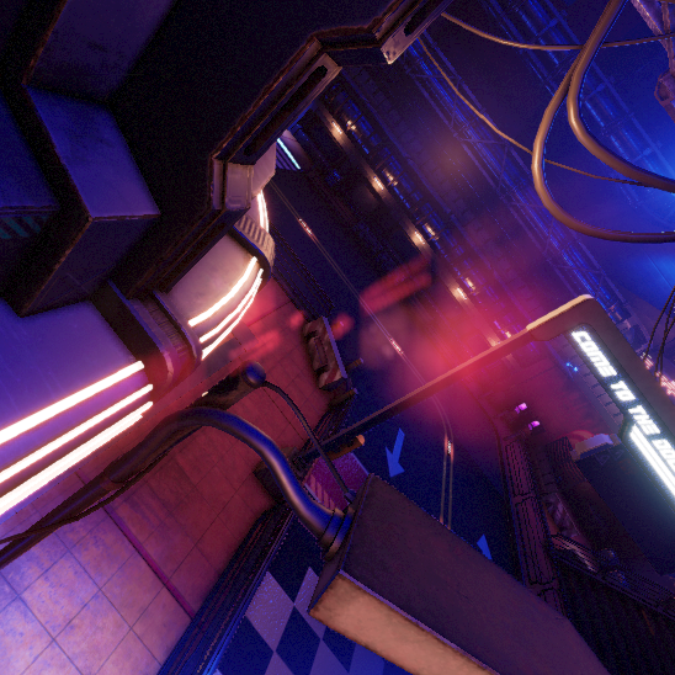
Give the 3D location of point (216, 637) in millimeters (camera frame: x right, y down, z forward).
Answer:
(-2019, 4930, 6587)

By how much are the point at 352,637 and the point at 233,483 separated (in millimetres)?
7775

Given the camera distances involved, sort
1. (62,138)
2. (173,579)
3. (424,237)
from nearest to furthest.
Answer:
(62,138)
(173,579)
(424,237)

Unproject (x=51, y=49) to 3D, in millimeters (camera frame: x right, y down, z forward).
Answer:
(-1101, -1105, 1409)

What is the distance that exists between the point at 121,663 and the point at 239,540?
261 centimetres

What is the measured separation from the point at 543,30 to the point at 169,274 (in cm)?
3269

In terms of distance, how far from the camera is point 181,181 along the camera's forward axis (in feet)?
6.08

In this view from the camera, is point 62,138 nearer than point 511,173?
Yes

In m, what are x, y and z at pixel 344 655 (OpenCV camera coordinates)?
(0.11, 6.54, 8.40)

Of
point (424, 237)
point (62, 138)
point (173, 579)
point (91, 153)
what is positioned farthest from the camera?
point (424, 237)

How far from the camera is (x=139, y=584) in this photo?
591 centimetres

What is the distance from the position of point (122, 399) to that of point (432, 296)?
30345 millimetres

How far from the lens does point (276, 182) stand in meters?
21.1

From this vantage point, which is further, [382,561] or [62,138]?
[62,138]

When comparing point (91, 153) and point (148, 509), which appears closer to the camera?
point (91, 153)

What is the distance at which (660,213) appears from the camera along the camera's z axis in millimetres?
27332

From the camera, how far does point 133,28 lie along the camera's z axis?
1.57 meters

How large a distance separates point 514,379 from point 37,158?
3252 centimetres

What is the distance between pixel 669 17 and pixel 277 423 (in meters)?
10.8

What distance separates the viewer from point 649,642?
1915 centimetres

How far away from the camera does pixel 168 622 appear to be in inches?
235

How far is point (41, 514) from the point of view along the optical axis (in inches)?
212

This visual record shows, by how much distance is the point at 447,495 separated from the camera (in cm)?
1637
